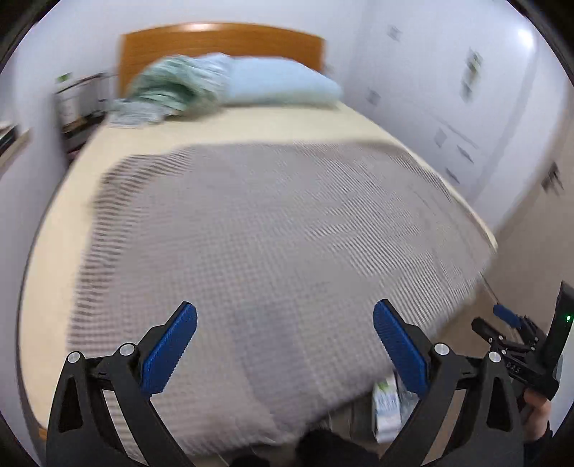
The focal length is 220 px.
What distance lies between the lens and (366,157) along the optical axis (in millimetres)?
826

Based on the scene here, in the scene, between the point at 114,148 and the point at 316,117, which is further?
the point at 316,117

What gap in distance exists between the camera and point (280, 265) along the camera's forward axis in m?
0.40

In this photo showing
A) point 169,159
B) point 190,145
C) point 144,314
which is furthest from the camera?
point 190,145

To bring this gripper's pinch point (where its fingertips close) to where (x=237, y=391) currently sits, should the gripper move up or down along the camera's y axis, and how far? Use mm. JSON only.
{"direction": "down", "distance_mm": 170}

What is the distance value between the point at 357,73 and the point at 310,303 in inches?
93.13

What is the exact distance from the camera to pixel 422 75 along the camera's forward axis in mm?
1091

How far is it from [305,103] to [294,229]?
1.12 metres

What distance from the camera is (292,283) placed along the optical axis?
37.6 centimetres

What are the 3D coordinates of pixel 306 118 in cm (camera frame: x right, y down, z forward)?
(12.1, -66.5, 105.3)

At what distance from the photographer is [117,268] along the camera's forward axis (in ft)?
1.06

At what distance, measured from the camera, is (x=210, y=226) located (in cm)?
43.1

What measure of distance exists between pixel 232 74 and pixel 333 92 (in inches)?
26.19

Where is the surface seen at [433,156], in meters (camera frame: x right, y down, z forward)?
(1.140, -0.650, 1.303)

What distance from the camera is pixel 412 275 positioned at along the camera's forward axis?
449mm

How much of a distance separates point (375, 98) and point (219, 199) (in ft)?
6.44

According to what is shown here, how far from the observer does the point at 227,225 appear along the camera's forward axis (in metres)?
0.44

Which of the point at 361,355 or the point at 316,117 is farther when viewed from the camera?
the point at 316,117

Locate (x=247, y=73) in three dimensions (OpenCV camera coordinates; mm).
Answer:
(-208, -963, 981)

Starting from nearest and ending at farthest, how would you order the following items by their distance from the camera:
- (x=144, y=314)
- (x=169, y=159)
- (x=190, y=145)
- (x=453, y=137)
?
(x=144, y=314), (x=169, y=159), (x=190, y=145), (x=453, y=137)

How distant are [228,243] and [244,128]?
643mm

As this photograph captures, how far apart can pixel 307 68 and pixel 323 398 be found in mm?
1665

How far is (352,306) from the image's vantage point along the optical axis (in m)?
0.37

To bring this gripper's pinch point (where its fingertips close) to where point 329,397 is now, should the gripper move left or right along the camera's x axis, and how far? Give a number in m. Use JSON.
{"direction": "right", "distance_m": 0.071}

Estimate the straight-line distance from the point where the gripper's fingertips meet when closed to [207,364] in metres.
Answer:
0.22

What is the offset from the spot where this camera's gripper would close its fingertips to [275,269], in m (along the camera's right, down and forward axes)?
(-0.014, 0.015, 0.259)

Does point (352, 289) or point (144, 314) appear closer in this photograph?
point (144, 314)
